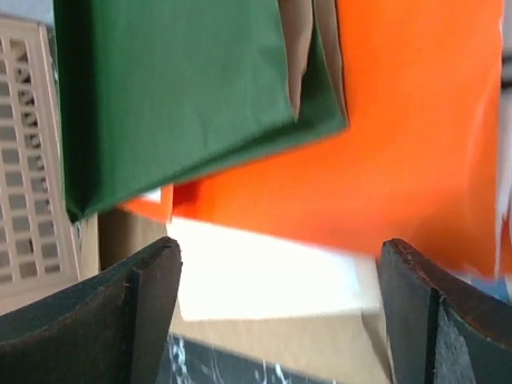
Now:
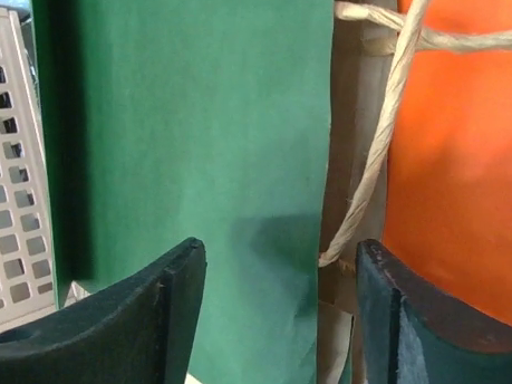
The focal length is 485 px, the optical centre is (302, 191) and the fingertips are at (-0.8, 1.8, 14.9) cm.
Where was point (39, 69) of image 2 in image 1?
[58, 56]
